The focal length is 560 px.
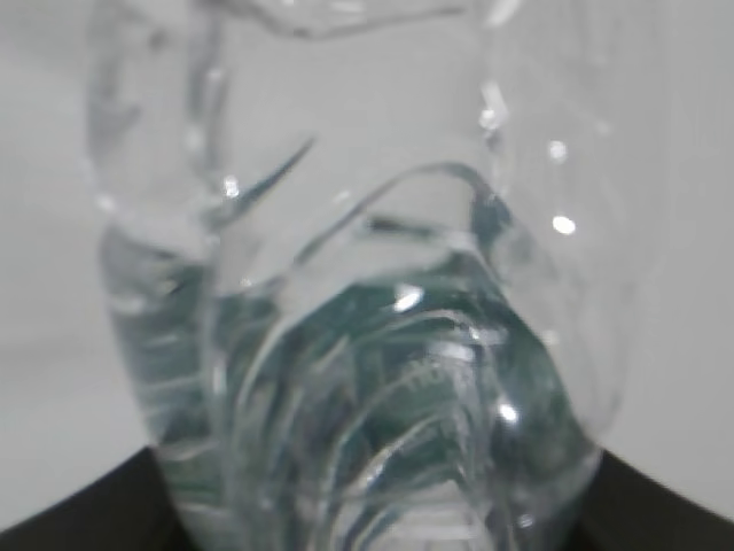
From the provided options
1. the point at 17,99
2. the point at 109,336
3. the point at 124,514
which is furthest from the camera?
the point at 109,336

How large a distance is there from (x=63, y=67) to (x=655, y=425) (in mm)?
408

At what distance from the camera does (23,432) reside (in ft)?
0.971

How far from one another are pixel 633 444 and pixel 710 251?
137 millimetres

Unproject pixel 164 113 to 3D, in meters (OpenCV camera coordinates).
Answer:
(-0.114, -0.079, 0.314)

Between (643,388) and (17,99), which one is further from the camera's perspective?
(643,388)

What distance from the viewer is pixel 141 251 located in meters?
0.312

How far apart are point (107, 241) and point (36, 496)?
14.2cm

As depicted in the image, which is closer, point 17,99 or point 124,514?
point 124,514

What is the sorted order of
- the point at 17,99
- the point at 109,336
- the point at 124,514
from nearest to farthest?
the point at 124,514
the point at 17,99
the point at 109,336

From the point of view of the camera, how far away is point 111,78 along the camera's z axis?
303 millimetres

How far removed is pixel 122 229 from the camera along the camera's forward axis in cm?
31.3

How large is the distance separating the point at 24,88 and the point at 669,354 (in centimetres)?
39.7

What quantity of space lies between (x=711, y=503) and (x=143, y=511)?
0.397m

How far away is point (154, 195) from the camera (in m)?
0.313

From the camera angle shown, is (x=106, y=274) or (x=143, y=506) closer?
(x=143, y=506)

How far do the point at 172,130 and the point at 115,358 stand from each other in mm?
139

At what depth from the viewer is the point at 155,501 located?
68mm

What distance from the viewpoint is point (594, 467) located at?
0.252ft

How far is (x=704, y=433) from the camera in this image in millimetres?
358

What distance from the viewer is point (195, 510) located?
0.231 feet

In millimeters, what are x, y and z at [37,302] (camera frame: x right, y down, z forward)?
(-171, 24, 292)

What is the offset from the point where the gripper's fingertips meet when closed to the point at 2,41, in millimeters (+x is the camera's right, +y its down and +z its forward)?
(-168, -124, 141)

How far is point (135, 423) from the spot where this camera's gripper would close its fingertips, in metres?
0.288

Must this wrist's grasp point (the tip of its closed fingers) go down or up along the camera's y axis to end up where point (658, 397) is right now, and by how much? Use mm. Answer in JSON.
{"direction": "down", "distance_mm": 67}

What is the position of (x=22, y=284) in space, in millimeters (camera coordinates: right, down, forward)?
(-174, 14, 285)

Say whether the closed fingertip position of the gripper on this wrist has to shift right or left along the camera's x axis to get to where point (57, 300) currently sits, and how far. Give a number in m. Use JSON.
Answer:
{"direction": "left", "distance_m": 0.165}
